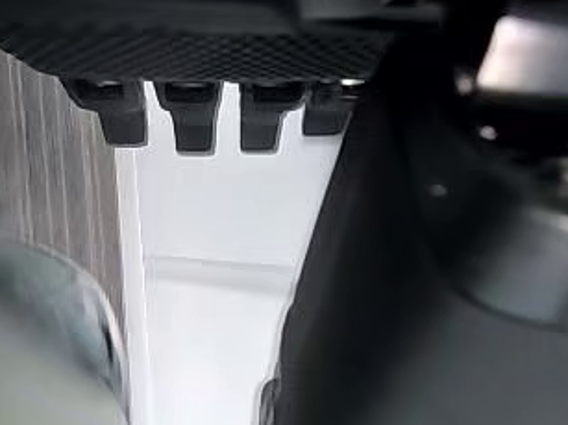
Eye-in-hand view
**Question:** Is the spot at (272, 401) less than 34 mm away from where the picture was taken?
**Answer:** No.

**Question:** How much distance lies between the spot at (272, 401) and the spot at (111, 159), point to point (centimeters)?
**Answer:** 64.6 cm.

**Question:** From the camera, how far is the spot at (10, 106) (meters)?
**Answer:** 0.619 m.

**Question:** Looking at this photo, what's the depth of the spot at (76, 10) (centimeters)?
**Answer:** 5.3 cm.

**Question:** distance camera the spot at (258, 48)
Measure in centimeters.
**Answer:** 6.1 cm.

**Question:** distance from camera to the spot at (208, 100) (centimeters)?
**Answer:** 11.0 cm.

